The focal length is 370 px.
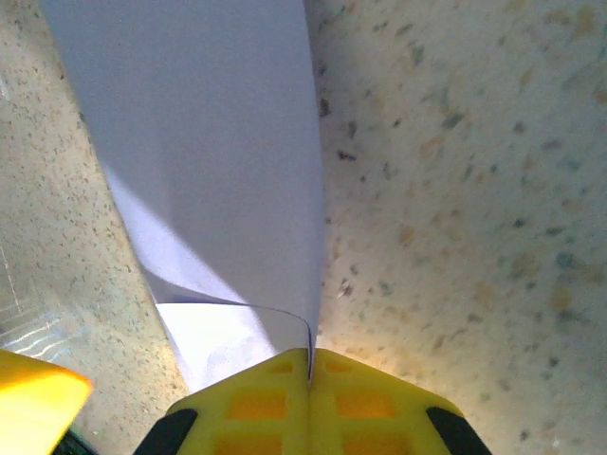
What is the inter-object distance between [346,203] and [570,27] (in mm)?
44

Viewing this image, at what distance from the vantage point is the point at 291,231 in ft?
0.292

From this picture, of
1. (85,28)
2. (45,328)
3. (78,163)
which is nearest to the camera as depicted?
(85,28)

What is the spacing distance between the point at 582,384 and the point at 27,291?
13.68 inches

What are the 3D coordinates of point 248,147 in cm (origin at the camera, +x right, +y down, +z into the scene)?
(-1.3, -2.0, 8.8)

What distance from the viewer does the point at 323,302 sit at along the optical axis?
0.091 m

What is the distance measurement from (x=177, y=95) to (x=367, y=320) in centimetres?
7.4

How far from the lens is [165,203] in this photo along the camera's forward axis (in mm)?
118

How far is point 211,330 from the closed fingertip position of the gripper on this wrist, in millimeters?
48

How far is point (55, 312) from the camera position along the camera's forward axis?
0.839 feet

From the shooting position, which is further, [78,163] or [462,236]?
[78,163]

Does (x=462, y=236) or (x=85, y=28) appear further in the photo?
(x=85, y=28)

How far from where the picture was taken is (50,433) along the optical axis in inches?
5.07

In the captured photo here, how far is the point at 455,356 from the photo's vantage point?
74 mm

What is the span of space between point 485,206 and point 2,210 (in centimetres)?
29.9

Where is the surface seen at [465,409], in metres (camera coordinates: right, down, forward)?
(0.033, 0.037, 0.077)

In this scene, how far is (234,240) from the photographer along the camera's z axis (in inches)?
4.04

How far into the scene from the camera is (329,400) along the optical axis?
0.066m

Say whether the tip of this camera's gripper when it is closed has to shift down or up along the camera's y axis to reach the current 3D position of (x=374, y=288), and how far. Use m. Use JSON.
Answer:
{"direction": "up", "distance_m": 0.022}

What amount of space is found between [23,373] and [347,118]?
0.128 metres

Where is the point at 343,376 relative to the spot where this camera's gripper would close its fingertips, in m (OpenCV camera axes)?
(0.006, -0.005, -0.018)

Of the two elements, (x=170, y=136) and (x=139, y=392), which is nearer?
(x=170, y=136)

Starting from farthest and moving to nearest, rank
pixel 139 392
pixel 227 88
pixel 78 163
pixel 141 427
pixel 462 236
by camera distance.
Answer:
pixel 141 427
pixel 139 392
pixel 78 163
pixel 227 88
pixel 462 236

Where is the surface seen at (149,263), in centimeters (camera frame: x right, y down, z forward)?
(-5.8, 1.2, 13.8)

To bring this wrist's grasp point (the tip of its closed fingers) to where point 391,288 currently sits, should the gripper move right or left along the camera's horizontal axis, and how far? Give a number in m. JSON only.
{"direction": "right", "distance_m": 0.017}

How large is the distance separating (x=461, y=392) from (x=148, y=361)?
152 mm

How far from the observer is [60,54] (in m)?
0.127
